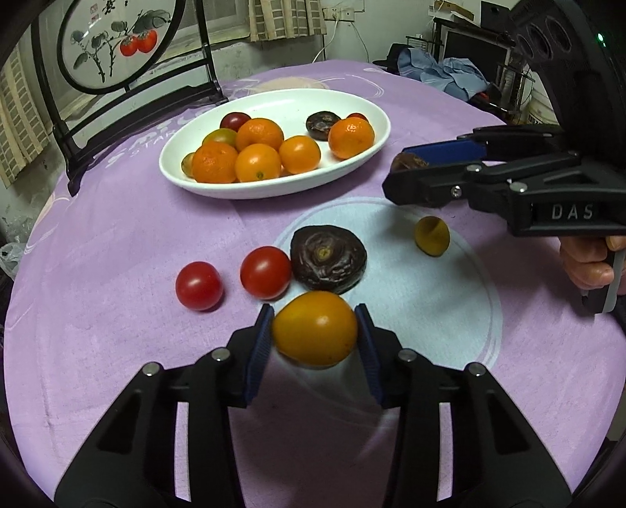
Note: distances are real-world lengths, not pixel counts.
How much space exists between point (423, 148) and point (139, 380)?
7.32 inches

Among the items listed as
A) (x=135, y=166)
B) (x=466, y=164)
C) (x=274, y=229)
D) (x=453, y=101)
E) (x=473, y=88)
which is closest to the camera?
(x=466, y=164)

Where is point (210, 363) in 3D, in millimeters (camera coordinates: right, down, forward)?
(-35, 39, 70)

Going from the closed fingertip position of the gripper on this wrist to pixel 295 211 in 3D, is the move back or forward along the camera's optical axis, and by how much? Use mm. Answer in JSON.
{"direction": "forward", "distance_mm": 55}

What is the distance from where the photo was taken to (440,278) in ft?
0.471

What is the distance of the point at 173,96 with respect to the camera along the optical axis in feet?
1.118

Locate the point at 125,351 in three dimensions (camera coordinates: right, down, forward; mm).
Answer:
(-128, 71, 115)

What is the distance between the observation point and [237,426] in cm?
9.4

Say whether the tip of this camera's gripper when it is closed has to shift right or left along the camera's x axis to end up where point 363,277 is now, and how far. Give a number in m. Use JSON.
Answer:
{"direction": "right", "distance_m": 0.032}

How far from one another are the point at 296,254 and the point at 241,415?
0.315ft

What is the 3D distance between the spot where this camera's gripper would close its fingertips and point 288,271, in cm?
2.6

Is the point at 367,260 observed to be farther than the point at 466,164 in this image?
Yes

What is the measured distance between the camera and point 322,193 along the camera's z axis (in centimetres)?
19.6

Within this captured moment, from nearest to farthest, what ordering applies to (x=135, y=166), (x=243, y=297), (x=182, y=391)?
(x=182, y=391)
(x=243, y=297)
(x=135, y=166)

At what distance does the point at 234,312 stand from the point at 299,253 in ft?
0.176

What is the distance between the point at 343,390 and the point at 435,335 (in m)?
0.061

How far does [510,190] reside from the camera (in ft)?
0.199

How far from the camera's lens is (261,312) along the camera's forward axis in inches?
4.31

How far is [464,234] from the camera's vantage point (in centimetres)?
16.4

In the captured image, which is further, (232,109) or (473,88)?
(473,88)

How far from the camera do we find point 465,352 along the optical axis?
0.110m

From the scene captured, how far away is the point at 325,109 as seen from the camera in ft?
0.973

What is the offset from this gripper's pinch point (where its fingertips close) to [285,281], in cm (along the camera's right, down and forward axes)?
(-1.5, -1.6, 0.3)

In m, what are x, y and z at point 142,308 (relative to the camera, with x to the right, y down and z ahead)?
(-0.122, 0.043, 0.136)

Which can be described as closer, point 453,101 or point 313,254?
point 313,254

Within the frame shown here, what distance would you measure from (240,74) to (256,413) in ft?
3.873

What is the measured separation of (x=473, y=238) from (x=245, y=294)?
17.5 centimetres
